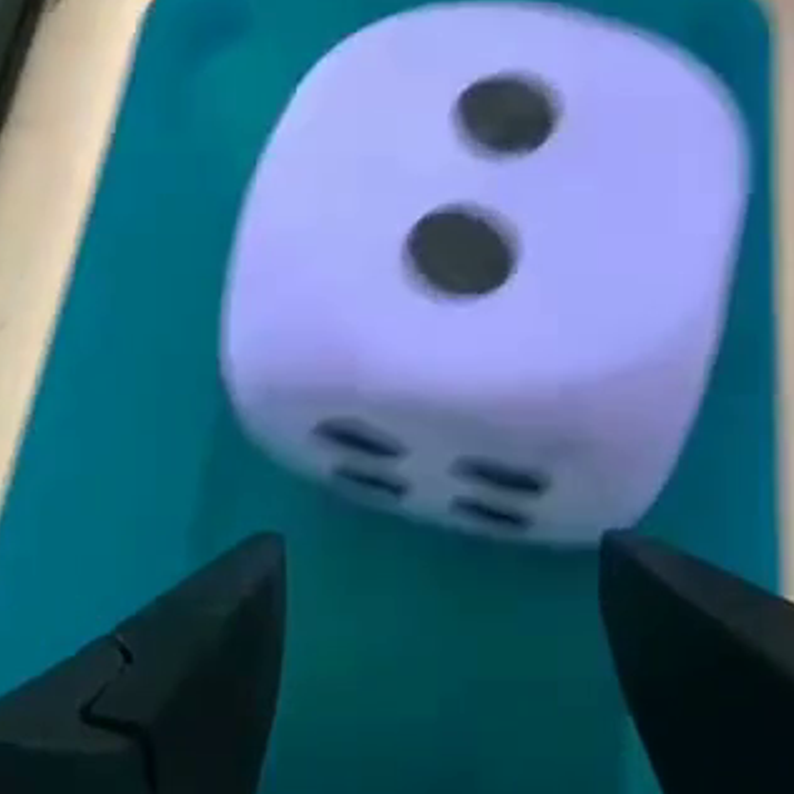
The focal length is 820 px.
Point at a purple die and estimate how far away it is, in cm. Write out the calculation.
Pixel: (481, 275)
Edge pixels: (250, 190), (720, 329)
Span in the image = sqrt((720 - 250)**2 + (329 - 190)**2) = 490 px
Actual span ~ 7.5 cm
Depth = focal length * actual span / span in the image = 820 * 7.5 / 490 = 12.6 cm
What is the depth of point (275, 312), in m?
0.13
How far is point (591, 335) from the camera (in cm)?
11.6
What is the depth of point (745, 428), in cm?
18.7
